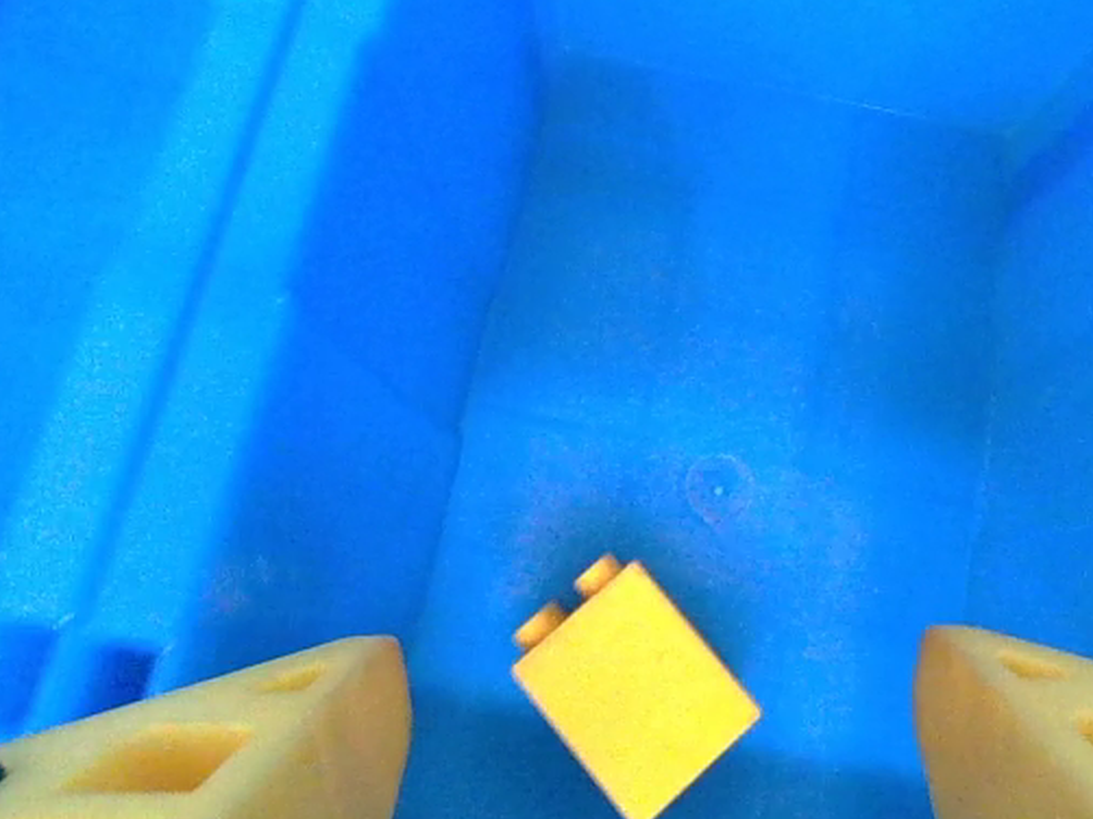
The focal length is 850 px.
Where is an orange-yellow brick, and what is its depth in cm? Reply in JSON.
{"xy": [634, 719], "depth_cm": 16.1}
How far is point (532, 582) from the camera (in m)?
0.196
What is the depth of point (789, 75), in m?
0.225
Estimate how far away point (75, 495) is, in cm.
9.2
